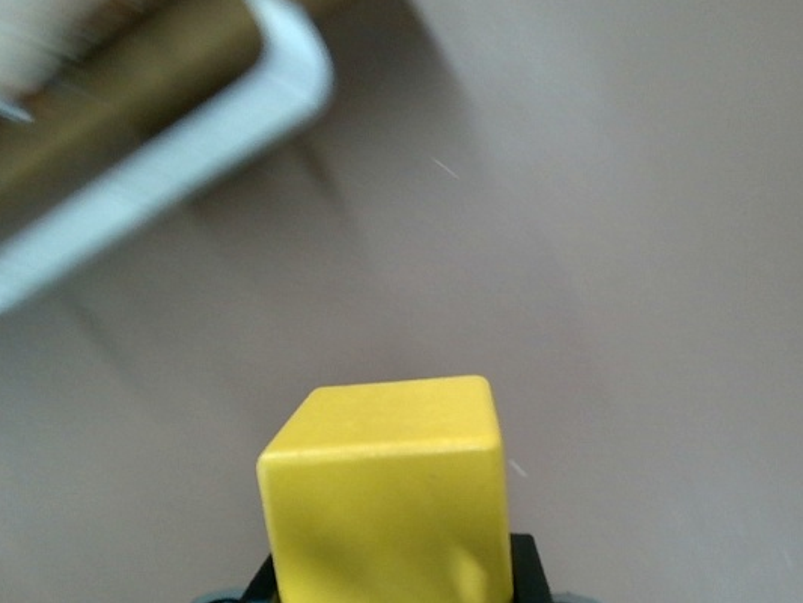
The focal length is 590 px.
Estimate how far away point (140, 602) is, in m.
0.39
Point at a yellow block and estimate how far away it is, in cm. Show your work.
Pixel: (384, 507)
Edge pixels: (268, 530), (506, 511)
Apparent span = sqrt((506 - 268)^2 + (530 - 511)^2) = 239 px
True span: about 4.9 cm
Distance = focal length * true span / apparent span = 590 * 4.9 / 239 = 12.1 cm
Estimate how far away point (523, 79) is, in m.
0.33
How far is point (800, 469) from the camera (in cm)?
37.3
